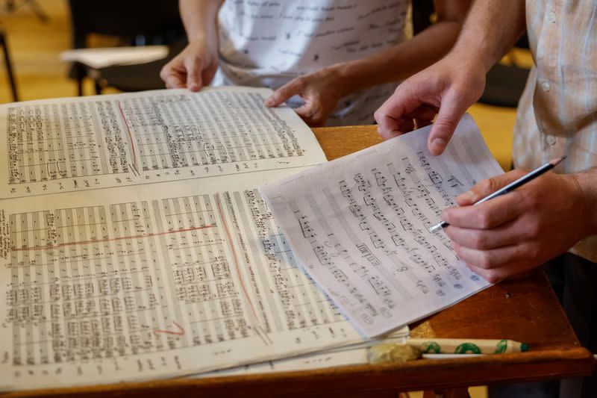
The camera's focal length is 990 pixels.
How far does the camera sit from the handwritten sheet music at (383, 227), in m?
The camera is 1.115 metres from the handwritten sheet music at (383, 227).
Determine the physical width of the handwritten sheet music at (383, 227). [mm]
204 millimetres
